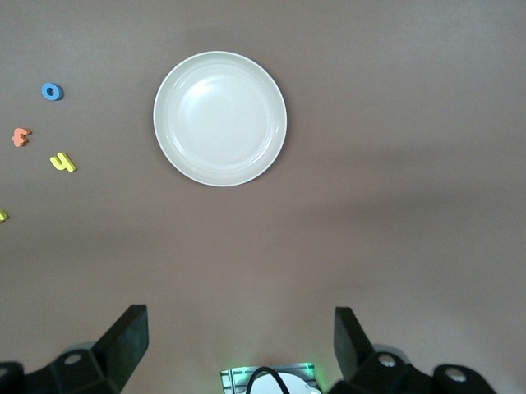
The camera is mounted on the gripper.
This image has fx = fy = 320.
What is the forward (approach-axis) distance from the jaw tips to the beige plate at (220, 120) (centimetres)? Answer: 35
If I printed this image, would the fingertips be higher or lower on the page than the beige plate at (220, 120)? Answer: lower
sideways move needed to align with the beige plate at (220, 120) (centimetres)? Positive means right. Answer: -5
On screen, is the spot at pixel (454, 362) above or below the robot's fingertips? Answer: below
